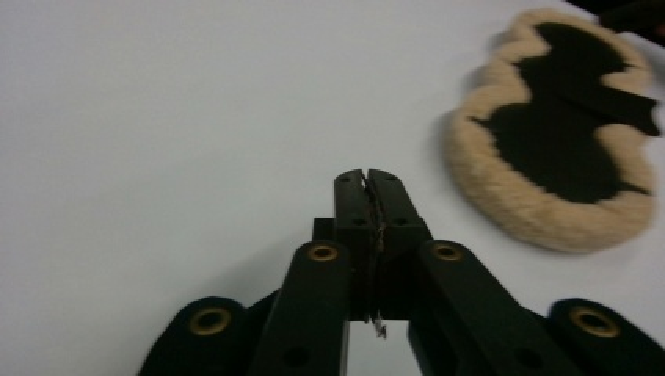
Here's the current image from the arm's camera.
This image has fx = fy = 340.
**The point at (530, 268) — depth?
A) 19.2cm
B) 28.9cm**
A

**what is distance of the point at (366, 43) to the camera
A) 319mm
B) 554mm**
A

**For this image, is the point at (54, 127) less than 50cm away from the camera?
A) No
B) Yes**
B

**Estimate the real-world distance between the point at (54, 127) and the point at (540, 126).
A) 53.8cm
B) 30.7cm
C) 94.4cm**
B

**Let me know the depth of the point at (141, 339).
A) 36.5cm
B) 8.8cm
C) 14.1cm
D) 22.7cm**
C

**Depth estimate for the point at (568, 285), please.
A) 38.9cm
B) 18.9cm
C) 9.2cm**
B

